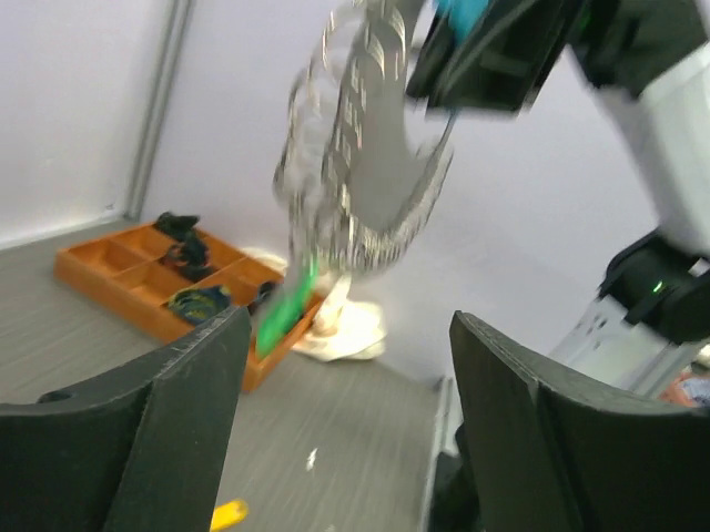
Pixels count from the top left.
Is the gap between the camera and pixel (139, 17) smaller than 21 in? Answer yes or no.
No.
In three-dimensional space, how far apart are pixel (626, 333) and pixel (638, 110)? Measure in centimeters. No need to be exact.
21 cm.
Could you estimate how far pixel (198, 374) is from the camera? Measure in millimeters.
99 mm.
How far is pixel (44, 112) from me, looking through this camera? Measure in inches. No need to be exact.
25 in.
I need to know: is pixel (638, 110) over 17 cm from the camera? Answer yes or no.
Yes.
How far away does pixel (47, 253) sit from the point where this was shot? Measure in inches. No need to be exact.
27 in.
